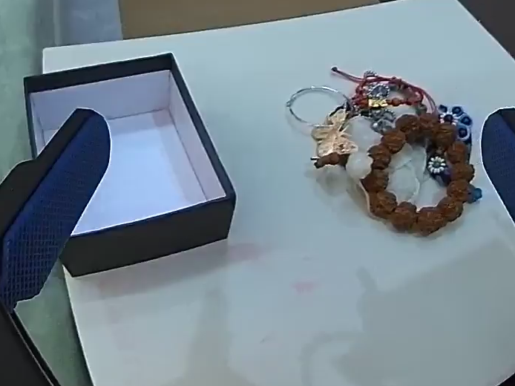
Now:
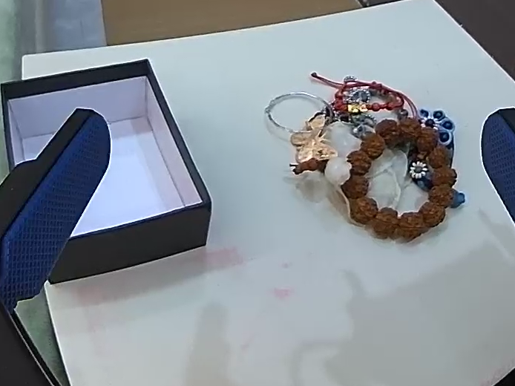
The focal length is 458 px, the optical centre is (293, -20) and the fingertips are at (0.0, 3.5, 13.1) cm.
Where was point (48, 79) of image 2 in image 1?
[71, 72]
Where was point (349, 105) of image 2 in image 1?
[370, 99]
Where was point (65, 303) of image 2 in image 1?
[86, 296]
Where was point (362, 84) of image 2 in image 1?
[382, 79]
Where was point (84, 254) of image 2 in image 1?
[104, 248]
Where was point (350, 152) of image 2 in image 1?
[371, 146]
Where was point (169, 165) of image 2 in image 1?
[192, 158]
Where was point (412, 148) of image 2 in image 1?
[431, 143]
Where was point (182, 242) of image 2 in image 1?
[204, 235]
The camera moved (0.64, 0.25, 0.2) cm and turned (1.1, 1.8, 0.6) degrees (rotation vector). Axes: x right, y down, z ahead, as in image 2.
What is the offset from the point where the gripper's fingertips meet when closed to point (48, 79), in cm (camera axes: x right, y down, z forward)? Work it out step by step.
Match in image 1: (71, 72)
Lens distortion: too large to triangulate
Depth by eye ≈ 25.8 cm
Right of the camera ≈ -15.7 cm
Down from the camera ≈ 6.3 cm
From the fingertips = (right, down, depth) - fingertips = (-15.7, 6.3, 25.8) - (0.0, 3.5, 13.1) = (-15.7, 2.8, 12.7) cm
Would the fingertips close on that exact spot? no
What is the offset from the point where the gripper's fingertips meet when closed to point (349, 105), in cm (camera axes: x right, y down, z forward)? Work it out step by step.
Match in image 1: (370, 99)
Lens distortion: small
With the camera's turn undone = (370, 99) rotated by (-1.1, -1.8, -0.6) degrees = (357, 107)
Shift in x = 357 - 349 = 8 px, too small to triangulate
Depth by eye ≈ 35.6 cm
Right of the camera ≈ 4.5 cm
Down from the camera ≈ 10.0 cm
From the fingertips = (right, down, depth) - fingertips = (4.5, 10.0, 35.6) - (0.0, 3.5, 13.1) = (4.5, 6.5, 22.5) cm
Would the fingertips close on that exact spot? no
